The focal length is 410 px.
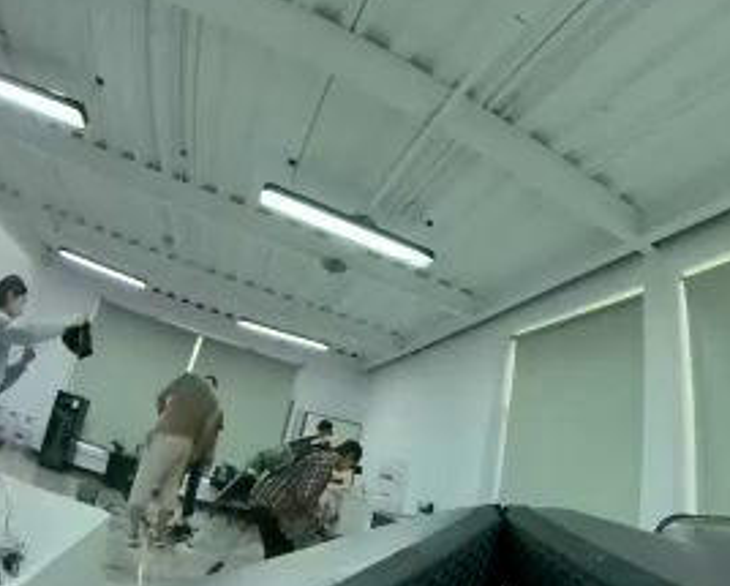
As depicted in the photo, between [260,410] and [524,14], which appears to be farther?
[260,410]

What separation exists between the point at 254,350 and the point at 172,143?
362.1cm

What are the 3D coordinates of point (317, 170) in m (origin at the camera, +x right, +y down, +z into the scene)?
(-0.342, -0.829, 2.866)

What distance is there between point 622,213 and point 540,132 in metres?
0.758

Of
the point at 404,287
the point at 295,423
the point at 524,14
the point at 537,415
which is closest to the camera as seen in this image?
the point at 524,14

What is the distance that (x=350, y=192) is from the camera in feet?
9.818

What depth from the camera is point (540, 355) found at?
3206 mm

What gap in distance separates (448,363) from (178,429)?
281.5 cm

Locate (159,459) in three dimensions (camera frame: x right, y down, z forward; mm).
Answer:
(-2005, 1514, 3821)

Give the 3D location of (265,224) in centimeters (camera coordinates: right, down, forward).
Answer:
(-83.4, -56.2, 356.3)

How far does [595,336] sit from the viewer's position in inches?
106.09

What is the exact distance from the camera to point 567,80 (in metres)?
1.649

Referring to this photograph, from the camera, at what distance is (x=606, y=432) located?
232.0 cm

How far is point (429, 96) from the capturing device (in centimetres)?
189.5

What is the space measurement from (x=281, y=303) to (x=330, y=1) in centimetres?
411.1

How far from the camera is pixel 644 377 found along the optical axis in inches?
80.75

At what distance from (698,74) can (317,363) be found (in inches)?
220.28

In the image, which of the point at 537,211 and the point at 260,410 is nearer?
the point at 537,211

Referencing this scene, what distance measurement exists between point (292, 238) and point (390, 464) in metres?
2.793

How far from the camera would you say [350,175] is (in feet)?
9.263

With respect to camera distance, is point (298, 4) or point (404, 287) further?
point (404, 287)

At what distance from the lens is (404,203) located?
295.0 centimetres

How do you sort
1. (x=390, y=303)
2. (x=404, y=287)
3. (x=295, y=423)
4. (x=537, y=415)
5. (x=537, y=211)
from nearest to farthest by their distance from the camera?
1. (x=537, y=211)
2. (x=537, y=415)
3. (x=404, y=287)
4. (x=390, y=303)
5. (x=295, y=423)
